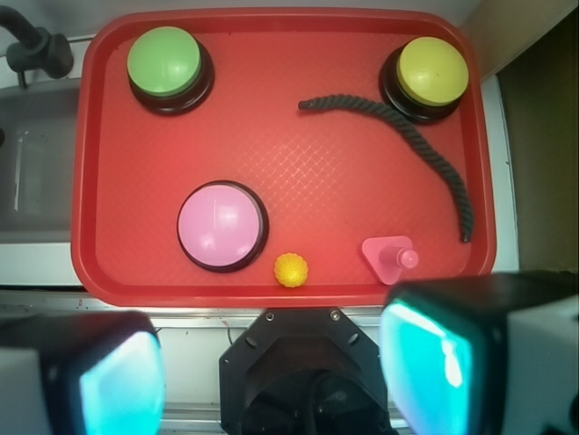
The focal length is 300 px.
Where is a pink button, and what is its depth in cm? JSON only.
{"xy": [219, 224], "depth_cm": 25.5}
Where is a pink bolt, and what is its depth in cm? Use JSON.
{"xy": [391, 256], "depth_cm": 27.1}
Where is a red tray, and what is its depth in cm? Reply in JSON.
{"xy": [101, 180], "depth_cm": 29.1}
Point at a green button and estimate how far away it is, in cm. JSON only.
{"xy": [164, 59], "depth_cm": 26.5}
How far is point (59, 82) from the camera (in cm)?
30.5
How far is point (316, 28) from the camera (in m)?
0.30
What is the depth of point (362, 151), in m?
0.30
